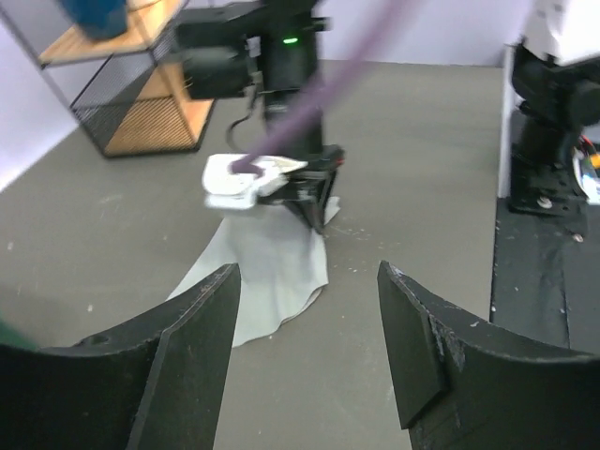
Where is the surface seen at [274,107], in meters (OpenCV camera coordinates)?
(-0.027, -0.103, 0.318)

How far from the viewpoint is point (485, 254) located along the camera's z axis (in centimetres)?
38.2

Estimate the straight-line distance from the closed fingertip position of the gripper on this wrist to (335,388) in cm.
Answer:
20.7

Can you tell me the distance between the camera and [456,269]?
0.38 m

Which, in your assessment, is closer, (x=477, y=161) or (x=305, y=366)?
(x=305, y=366)

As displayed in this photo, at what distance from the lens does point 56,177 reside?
1.869ft

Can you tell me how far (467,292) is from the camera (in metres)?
0.36

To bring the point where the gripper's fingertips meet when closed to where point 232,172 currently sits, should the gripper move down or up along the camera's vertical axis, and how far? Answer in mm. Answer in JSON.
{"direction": "up", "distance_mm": 59}

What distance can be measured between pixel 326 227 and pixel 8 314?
1.224 feet

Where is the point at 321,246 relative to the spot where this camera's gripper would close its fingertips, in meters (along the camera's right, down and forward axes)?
(0.017, 0.004, 0.266)

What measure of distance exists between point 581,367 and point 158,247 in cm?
45.4

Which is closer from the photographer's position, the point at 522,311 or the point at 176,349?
the point at 176,349

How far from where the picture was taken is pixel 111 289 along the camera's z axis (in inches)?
16.19

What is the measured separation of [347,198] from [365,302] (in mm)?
146

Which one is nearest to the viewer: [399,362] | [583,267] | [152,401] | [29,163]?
[152,401]

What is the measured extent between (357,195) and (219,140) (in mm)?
249

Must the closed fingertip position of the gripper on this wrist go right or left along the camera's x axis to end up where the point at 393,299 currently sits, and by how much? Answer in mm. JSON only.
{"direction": "right", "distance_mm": 28}

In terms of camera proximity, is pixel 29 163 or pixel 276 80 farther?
pixel 29 163

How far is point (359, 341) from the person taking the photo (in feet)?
1.11

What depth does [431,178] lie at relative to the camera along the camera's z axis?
0.46 meters

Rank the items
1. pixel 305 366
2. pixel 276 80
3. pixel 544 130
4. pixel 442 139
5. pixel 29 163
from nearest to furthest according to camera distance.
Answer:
pixel 276 80 → pixel 305 366 → pixel 544 130 → pixel 442 139 → pixel 29 163

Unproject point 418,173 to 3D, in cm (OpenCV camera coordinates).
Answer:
(14.7, -6.7, 47.4)

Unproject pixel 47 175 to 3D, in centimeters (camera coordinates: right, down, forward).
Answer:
(-40.9, -7.9, 57.5)

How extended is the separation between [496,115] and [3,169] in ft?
2.58

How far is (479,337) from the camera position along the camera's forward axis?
0.07 m

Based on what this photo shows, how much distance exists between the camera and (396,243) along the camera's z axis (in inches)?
15.97

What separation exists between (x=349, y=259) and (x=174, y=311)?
317mm
